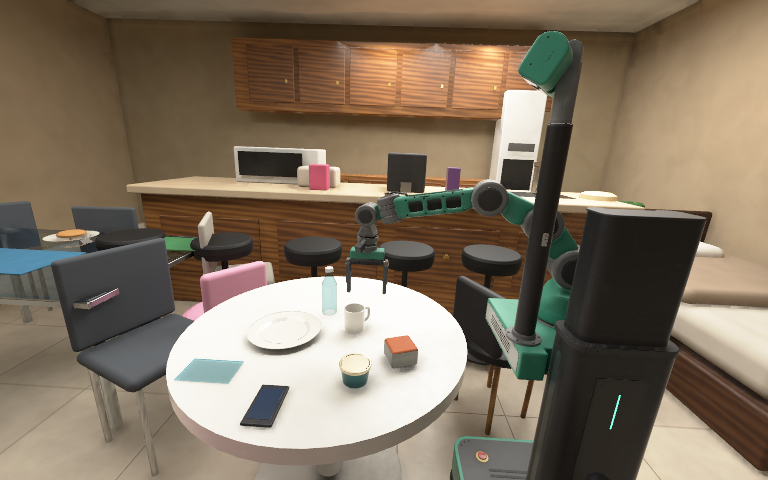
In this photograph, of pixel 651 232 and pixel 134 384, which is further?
pixel 134 384

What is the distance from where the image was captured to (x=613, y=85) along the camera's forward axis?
4358 millimetres

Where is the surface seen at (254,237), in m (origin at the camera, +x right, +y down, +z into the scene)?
(-1.095, -0.021, 2.717)

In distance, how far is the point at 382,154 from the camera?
15.519ft

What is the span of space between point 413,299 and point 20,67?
495.6cm

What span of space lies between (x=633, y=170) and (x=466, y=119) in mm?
2217

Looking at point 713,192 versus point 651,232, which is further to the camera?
point 713,192

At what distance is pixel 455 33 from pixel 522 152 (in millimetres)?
1825

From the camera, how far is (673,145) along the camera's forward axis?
11.573ft

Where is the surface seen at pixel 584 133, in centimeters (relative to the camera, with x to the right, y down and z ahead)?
(283.1, -150.4, 453.5)

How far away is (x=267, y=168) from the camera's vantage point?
300.0 centimetres

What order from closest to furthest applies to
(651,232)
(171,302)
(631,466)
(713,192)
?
(651,232) < (631,466) < (171,302) < (713,192)

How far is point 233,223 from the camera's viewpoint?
2.69m

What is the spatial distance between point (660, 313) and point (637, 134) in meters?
4.55

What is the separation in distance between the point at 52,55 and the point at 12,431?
4.30 meters

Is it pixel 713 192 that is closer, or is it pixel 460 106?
pixel 713 192

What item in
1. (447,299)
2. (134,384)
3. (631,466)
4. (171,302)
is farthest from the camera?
(447,299)

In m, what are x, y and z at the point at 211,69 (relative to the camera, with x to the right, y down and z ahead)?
(-2.429, -2.401, 4.523)

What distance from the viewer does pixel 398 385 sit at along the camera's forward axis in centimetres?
94.4

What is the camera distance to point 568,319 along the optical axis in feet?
2.45

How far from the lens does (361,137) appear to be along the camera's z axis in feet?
15.35

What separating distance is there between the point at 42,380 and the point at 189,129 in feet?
12.67

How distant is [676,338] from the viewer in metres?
2.07
